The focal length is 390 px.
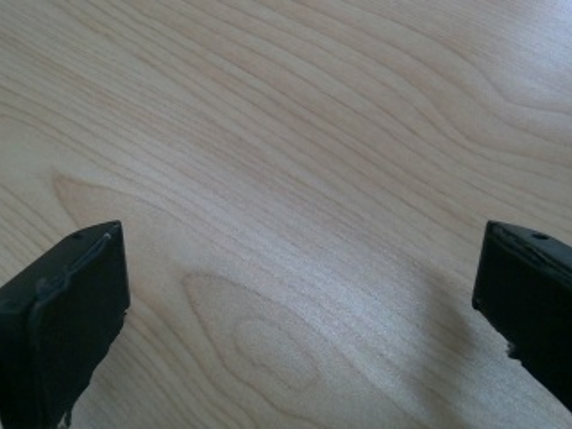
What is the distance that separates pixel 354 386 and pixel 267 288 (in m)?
0.034

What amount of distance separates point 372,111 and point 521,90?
5.7 cm

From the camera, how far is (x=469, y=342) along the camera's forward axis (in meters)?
0.106

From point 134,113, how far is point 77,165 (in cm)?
2.7

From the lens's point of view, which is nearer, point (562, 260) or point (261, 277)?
point (562, 260)

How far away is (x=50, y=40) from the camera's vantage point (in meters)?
0.153

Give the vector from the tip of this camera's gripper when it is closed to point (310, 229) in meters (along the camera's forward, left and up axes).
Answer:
(0.006, -0.004, 0.002)

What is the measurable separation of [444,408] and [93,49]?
0.172m

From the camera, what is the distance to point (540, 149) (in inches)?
5.32

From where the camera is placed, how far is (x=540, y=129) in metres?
0.139

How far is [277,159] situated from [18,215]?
8.5cm

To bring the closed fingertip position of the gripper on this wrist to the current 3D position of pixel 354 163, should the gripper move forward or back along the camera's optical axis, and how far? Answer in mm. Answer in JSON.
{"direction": "forward", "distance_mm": 18}

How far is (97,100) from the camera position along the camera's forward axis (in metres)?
0.140

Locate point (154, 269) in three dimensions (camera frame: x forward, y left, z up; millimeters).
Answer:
(112, 38, -16)

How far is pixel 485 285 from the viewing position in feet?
0.288

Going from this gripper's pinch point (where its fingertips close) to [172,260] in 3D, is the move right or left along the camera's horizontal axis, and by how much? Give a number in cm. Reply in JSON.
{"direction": "left", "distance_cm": 3.6}

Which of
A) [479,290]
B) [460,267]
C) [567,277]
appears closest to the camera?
[567,277]

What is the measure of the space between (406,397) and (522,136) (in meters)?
0.097

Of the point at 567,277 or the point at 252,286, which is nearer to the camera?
the point at 567,277

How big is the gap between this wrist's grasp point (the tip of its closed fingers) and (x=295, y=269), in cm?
0.9

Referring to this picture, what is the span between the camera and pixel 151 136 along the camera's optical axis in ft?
0.436

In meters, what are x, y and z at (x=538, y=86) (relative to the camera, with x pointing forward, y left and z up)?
(0.148, -0.094, 0.047)

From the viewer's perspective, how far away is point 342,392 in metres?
0.099

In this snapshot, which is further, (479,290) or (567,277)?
(479,290)

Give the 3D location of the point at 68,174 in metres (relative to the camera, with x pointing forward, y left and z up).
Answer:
(0.125, 0.072, 0.013)

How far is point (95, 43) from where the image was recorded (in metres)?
0.153

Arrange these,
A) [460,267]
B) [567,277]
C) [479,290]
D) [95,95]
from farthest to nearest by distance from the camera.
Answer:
[95,95] → [460,267] → [479,290] → [567,277]
